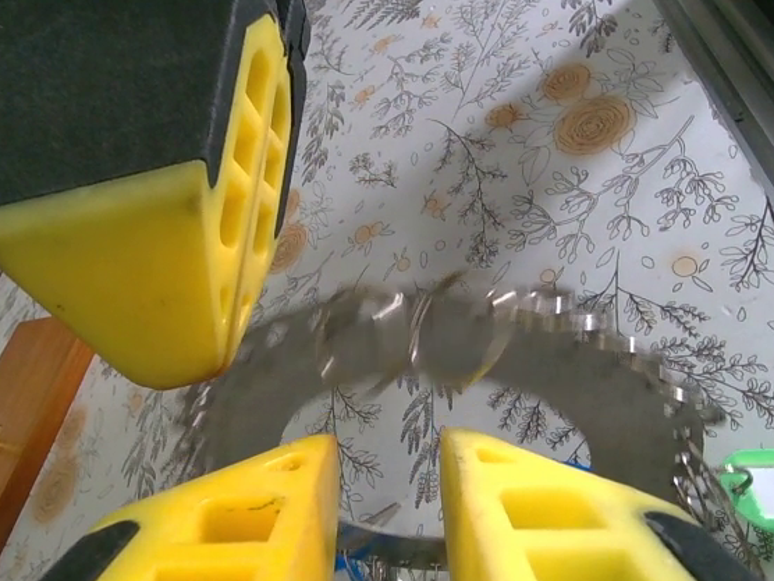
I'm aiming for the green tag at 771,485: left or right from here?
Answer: Right
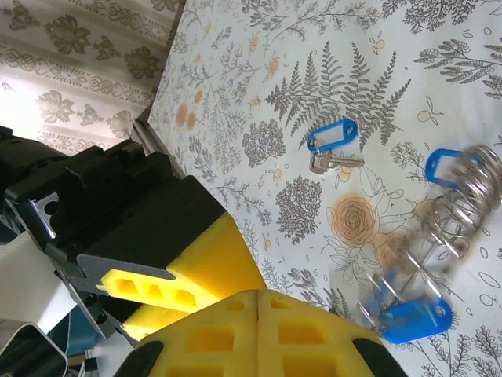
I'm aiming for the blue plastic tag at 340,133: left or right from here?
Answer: Right
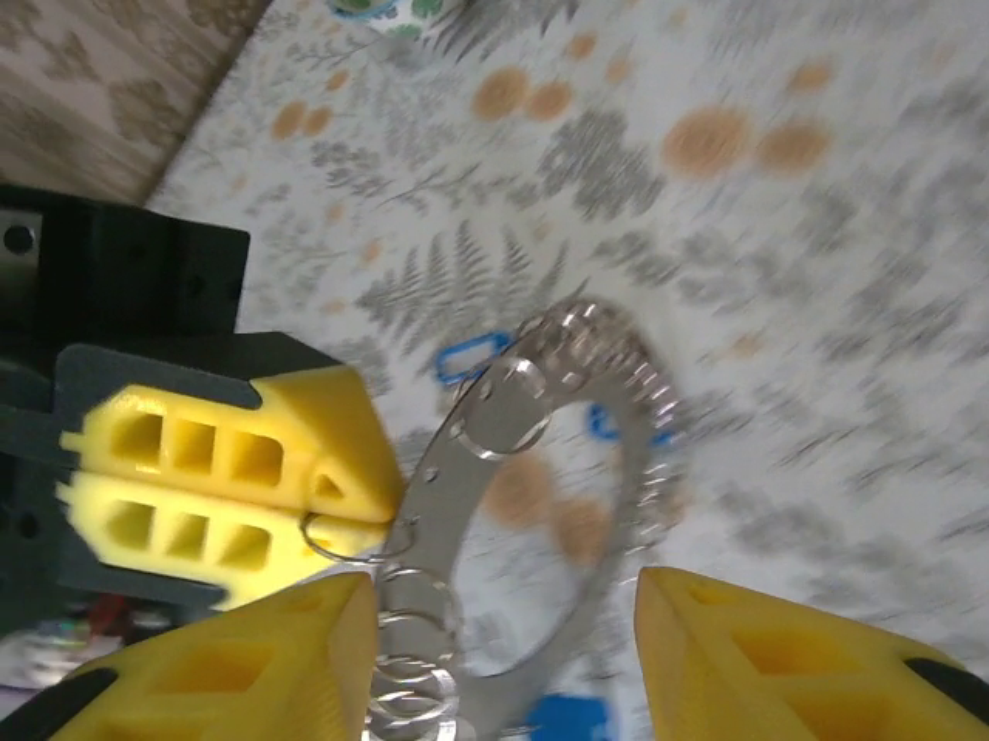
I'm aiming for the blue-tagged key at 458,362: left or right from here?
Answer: Left
